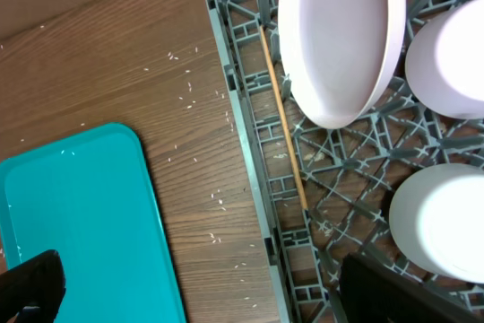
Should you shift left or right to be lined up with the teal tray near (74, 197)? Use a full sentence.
The lateral correction needed for the teal tray near (74, 197) is to the left.
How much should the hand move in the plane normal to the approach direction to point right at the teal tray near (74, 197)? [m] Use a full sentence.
It's 0.21 meters to the left and 0.19 meters down in the gripper's frame.
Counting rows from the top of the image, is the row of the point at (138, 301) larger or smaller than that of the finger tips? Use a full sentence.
The row number is larger for the point at (138, 301).
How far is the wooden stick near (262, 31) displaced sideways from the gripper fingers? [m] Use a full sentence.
Lining my fingers up with the wooden stick near (262, 31) takes a sideways move of 0.08 meters to the right.
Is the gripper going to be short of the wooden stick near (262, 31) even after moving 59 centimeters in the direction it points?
No
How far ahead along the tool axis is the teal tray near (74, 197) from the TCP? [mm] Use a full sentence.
In the pointing direction, the distance still to close between the jaws and the teal tray near (74, 197) is 339 millimeters.
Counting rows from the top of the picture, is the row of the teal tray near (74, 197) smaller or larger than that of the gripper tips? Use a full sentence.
The row number is smaller for the teal tray near (74, 197).
